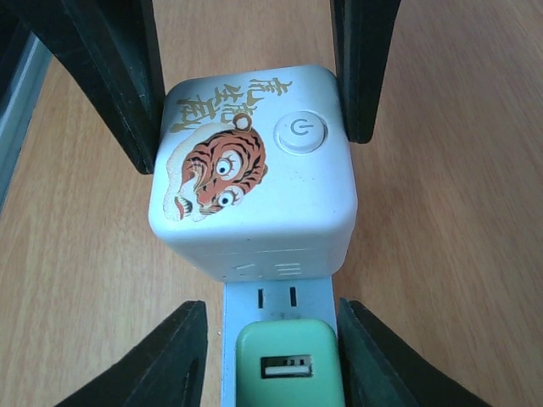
Locate the mint-green USB plug relative to the gripper fingertips. Express the answer as x, y, z in centimeters on the camera axes x right, y down, z forward.
(0.4, 0.4, -1.6)

Relative to the gripper's fingertips, what are the x, y and z of the socket strip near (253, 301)? Camera axes x right, y down, z forward; units centimeters.
(-0.7, 0.5, 3.5)

